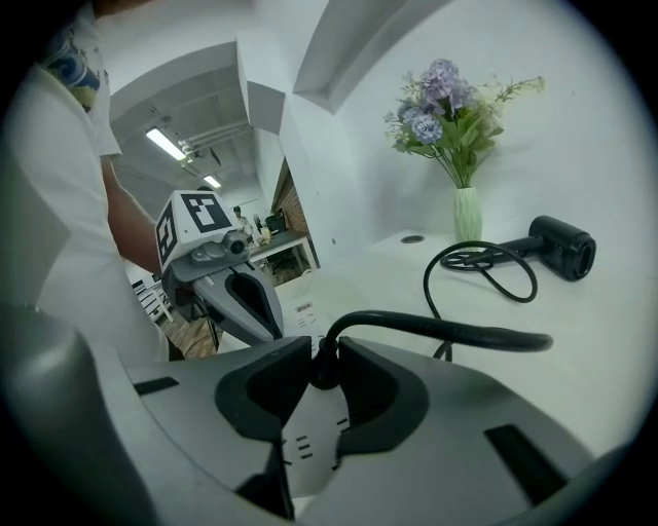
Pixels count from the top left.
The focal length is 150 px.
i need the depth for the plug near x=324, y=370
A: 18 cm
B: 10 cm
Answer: B
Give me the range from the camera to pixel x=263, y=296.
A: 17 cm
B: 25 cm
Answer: A
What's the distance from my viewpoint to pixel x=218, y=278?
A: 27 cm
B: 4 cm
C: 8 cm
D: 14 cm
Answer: D
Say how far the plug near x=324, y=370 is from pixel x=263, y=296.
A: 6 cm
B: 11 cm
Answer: B
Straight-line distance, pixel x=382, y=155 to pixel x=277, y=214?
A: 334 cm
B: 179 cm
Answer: A
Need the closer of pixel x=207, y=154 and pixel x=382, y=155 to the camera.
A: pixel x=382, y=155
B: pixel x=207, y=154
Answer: A
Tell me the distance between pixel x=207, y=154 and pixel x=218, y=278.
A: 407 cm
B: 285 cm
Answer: A
